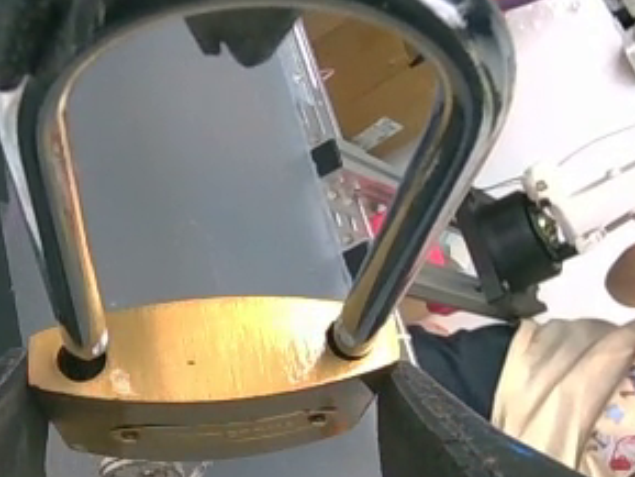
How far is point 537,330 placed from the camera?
1046 mm

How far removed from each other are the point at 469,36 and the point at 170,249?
19.55 inches

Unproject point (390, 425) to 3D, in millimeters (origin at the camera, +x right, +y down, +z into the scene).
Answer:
(10, 28, 128)

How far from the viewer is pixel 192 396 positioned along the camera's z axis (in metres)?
0.12

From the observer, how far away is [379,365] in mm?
133

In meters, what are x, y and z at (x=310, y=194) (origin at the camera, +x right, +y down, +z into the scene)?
(-0.007, -0.039, 0.777)

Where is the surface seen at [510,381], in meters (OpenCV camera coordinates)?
(0.218, 0.163, 1.007)

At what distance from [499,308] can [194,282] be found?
0.54 meters

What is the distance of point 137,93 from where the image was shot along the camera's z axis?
610 mm

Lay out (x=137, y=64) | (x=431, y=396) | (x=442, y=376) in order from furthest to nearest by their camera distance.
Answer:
(x=442, y=376)
(x=137, y=64)
(x=431, y=396)

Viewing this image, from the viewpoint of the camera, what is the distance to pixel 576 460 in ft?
3.16

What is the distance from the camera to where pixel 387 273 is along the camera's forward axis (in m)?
0.11

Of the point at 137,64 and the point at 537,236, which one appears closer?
the point at 137,64

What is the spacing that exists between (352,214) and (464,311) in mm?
219

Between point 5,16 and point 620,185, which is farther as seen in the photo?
point 620,185

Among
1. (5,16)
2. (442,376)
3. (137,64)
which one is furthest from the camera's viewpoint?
(442,376)

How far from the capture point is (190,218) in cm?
59.7

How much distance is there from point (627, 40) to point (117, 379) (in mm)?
2394

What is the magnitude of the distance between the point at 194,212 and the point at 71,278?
506 millimetres

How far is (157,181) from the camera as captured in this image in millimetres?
582

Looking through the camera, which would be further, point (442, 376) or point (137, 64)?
point (442, 376)

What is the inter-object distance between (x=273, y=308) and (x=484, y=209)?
2.996 feet

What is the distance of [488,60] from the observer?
8.0 cm
